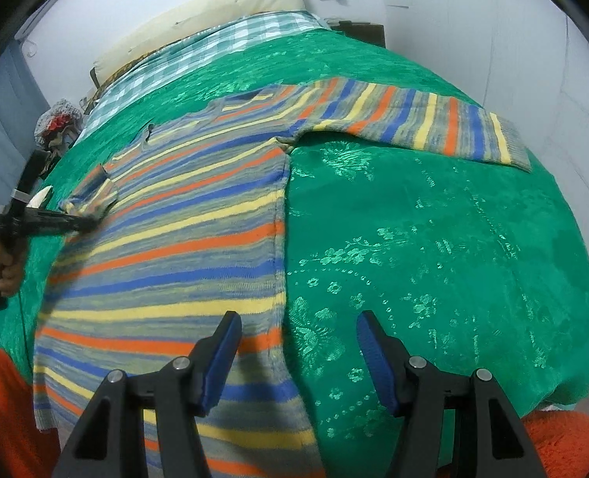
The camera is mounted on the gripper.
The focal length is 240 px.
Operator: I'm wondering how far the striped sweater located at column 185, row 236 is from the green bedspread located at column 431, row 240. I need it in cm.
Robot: about 18.2 cm
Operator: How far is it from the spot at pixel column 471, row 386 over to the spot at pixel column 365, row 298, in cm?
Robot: about 7.5 cm
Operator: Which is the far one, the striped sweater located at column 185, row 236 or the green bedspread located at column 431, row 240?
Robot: the striped sweater
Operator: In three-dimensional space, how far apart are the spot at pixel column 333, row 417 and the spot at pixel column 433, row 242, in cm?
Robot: about 11.2 cm
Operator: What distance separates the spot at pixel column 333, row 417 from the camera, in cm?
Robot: about 9.3 cm
